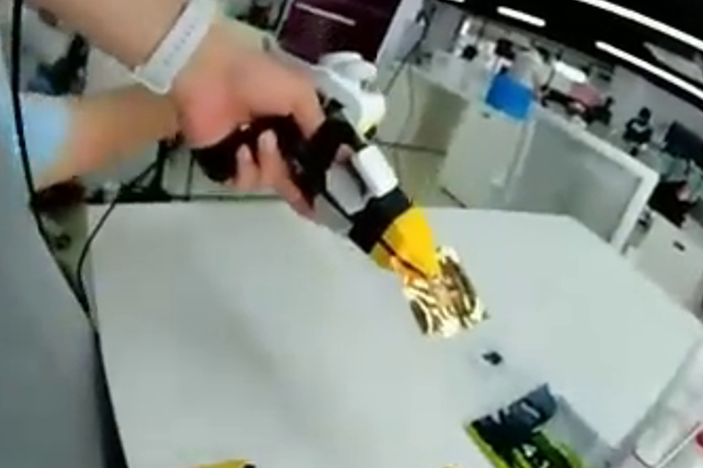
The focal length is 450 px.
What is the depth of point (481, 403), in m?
0.41
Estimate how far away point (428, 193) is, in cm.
306.0
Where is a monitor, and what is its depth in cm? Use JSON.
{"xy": [339, 11], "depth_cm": 76.9}
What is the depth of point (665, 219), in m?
1.91
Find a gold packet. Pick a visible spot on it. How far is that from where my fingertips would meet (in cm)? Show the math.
Where the fingertips would meet: at (373, 448), depth ≈ 12.8 cm
Gold packet: at (443, 301), depth ≈ 29.3 cm
Ahead = object depth − fingertip depth = 29.3 − 12.8 = 16.5 cm
Right of the fingertips ≈ 6.0 cm
Down from the fingertips ≈ -3.1 cm
Total distance = √(ahead² + right² + down²) = √(16.5² + 6.0² + (-3.1)²) = 17.8 cm
